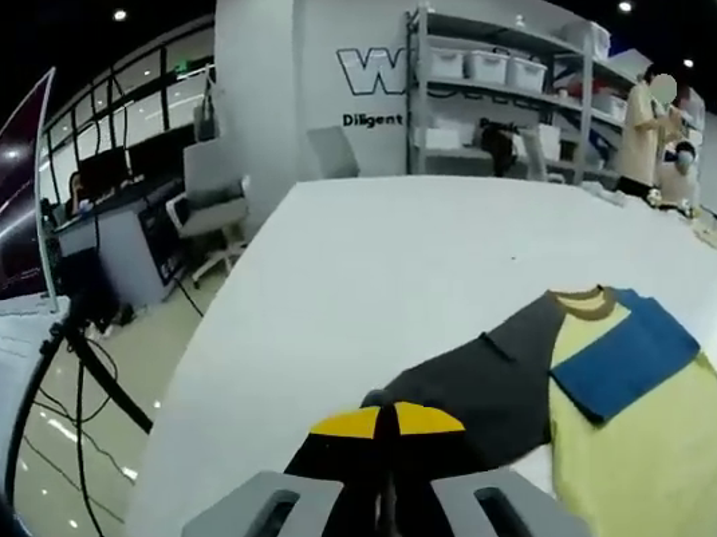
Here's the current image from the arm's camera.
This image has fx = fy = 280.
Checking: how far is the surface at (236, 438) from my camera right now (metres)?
about 0.206 metres
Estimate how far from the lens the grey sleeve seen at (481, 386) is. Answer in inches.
about 9.1 inches
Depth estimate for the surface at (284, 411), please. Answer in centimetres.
about 23.3 centimetres
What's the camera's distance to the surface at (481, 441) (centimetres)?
about 18.2 centimetres
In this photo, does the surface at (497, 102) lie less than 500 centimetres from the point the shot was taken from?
yes
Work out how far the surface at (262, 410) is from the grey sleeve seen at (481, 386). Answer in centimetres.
about 20.8 centimetres
